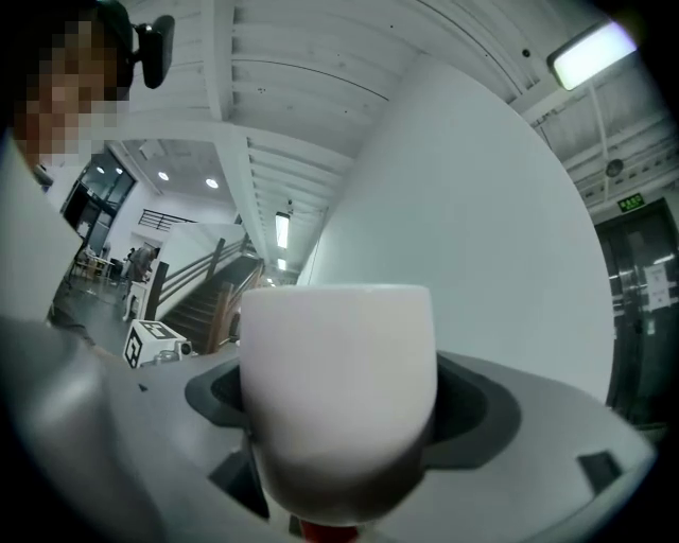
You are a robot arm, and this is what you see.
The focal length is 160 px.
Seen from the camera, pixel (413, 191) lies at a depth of 369 mm.
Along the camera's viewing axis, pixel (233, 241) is 4966 mm out.
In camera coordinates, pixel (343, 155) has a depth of 1181 mm.
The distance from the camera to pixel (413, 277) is 302 mm.
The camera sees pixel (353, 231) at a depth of 779 mm.
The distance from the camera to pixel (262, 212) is 2502 mm.
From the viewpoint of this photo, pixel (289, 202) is 2167 mm away.
